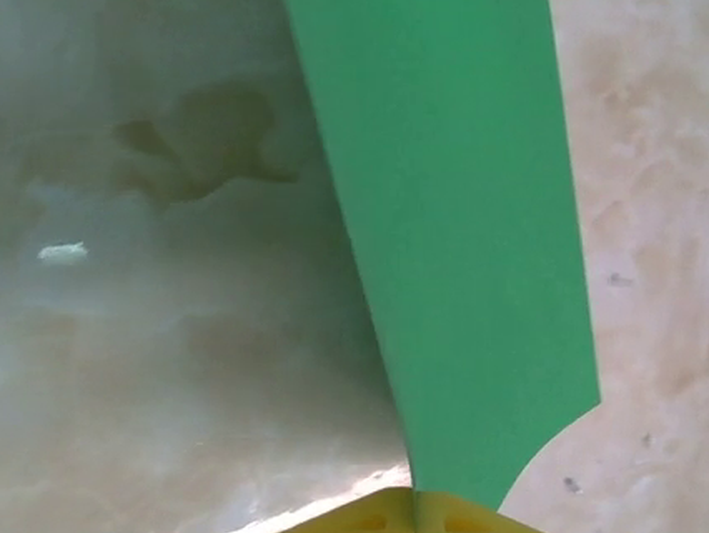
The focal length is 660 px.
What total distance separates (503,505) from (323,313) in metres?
0.098

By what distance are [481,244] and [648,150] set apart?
100 millimetres

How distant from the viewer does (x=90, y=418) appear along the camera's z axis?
0.510ft

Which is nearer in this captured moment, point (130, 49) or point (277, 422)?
point (130, 49)

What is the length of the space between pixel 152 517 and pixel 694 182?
0.786ft

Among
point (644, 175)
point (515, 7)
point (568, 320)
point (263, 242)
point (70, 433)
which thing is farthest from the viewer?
point (644, 175)

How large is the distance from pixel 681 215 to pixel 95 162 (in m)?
0.223

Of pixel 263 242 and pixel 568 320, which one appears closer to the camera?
pixel 263 242

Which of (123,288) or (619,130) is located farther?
(619,130)

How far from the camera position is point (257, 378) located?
0.175 metres

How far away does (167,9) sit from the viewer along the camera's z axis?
0.159 metres

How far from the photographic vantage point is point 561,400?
0.746 feet

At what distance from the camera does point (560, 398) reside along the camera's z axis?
8.91 inches

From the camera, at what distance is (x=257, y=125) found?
17.1 centimetres

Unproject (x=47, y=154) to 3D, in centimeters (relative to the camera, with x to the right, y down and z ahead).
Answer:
(-6.6, -2.4, 14.8)

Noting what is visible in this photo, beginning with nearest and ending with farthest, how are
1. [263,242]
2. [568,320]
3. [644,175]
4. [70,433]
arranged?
[70,433], [263,242], [568,320], [644,175]

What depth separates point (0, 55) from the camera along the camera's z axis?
14.3 centimetres

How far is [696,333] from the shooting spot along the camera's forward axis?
0.272m

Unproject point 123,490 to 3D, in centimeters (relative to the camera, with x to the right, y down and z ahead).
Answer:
(-5.5, 5.4, 16.0)

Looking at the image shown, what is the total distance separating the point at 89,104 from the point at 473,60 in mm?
107

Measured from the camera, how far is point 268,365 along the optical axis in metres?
0.176

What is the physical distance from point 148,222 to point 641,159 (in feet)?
0.610

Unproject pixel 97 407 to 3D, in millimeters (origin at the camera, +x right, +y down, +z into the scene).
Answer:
(-59, 33, 156)
